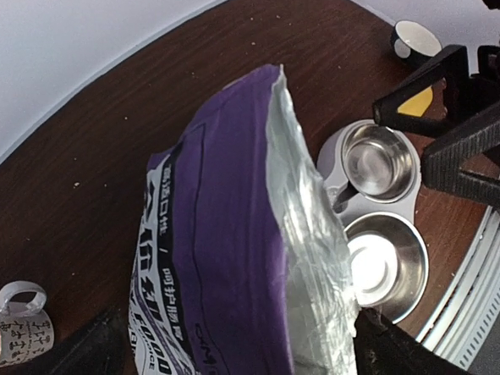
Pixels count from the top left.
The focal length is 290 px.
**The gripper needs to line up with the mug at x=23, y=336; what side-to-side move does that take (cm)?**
26.8 centimetres left, approximately.

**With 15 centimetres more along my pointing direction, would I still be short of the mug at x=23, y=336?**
nope

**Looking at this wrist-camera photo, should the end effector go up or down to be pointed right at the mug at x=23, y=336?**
Shift down.

